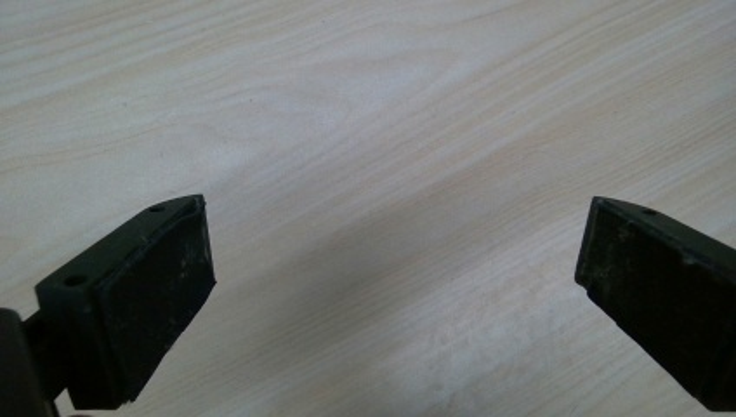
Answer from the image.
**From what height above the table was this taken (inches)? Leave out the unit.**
6.2

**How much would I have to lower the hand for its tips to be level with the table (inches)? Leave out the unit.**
1.9

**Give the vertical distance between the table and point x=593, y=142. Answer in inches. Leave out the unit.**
0.0

